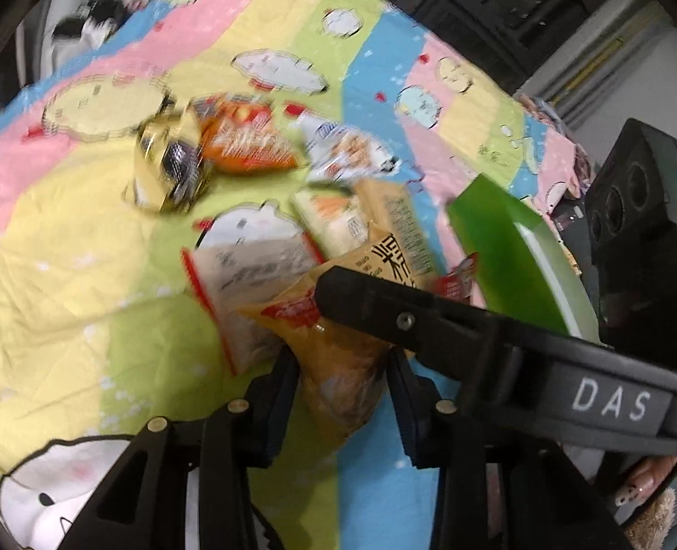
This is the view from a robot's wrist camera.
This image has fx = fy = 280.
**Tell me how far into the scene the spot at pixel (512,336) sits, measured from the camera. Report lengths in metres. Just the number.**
0.037

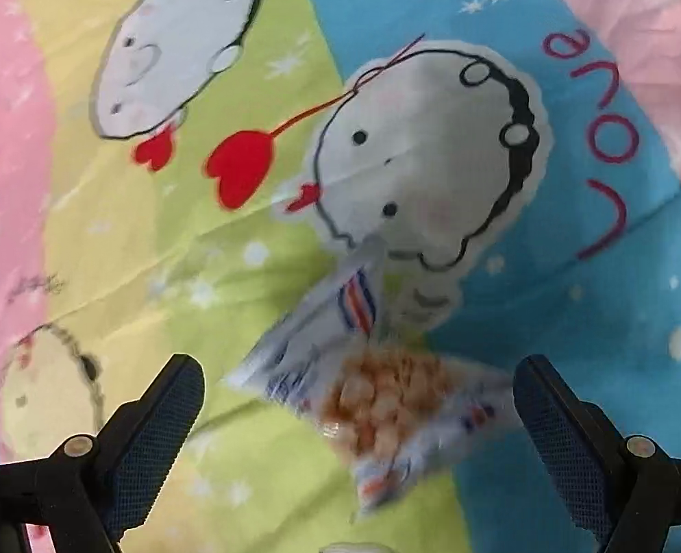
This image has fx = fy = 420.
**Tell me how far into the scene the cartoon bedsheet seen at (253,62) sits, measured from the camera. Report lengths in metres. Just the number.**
0.211

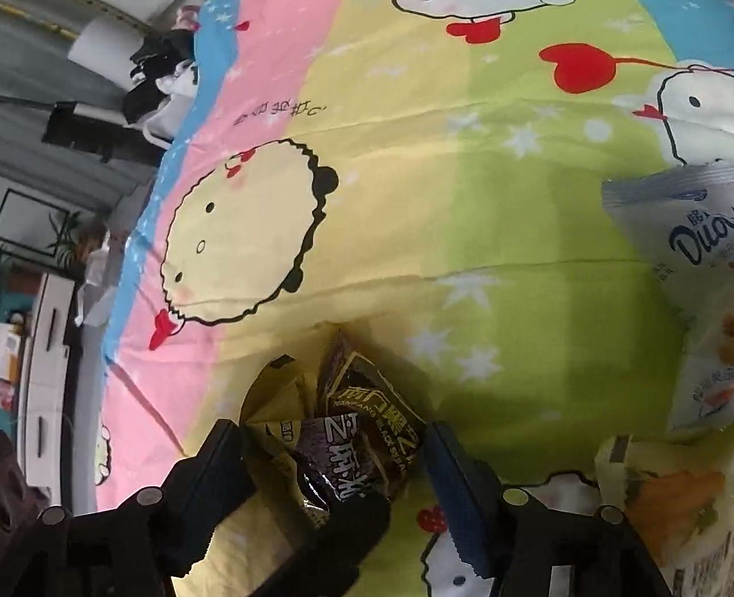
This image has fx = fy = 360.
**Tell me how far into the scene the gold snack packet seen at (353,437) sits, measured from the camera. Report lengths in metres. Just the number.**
0.101

